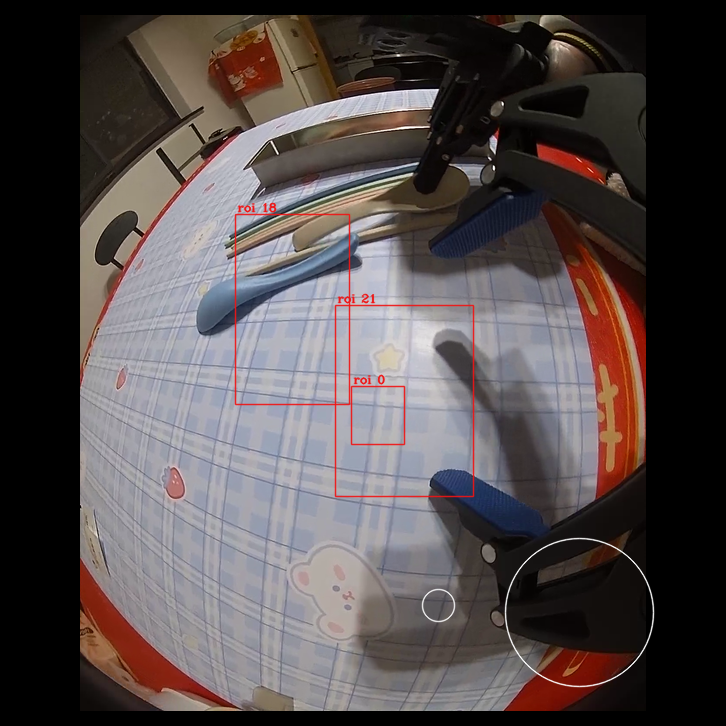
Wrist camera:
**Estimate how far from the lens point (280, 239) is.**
0.213 m

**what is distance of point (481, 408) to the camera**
0.124 m

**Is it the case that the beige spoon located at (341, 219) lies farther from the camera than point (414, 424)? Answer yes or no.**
Yes

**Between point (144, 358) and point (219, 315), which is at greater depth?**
Point (144, 358)

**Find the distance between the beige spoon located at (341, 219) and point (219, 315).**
0.120 m

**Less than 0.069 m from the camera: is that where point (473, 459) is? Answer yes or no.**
No

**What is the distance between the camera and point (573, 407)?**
0.110 m

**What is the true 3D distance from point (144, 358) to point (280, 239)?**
0.183 m

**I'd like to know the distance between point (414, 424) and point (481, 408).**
0.035 m

